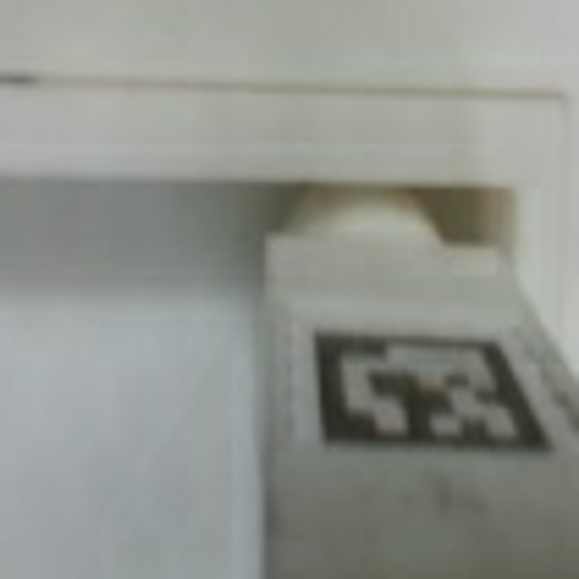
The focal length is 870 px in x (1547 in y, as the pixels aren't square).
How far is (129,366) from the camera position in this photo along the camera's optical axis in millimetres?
145

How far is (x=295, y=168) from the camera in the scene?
116 millimetres

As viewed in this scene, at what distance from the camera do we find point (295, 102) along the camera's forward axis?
0.115 metres

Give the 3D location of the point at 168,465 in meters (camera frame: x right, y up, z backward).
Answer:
(-0.020, -0.016, -0.147)

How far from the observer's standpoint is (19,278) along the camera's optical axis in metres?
0.143

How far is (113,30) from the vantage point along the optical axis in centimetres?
11.3

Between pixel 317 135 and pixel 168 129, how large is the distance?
0.019m

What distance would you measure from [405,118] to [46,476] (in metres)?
0.070

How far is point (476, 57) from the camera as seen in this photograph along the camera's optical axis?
0.377 feet

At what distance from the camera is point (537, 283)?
0.119 metres

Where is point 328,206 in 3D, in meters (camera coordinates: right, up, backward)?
(0.005, 0.007, -0.122)

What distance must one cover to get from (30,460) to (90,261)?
0.84 inches

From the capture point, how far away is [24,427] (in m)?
0.146

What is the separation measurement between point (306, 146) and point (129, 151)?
0.023 metres

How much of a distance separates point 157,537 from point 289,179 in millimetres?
51

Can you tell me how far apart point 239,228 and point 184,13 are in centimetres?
3.3

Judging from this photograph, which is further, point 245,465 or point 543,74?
point 245,465

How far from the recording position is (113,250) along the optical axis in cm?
14.2

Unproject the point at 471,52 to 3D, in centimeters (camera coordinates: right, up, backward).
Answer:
(2.4, 1.8, -11.5)

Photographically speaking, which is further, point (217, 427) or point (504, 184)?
point (217, 427)
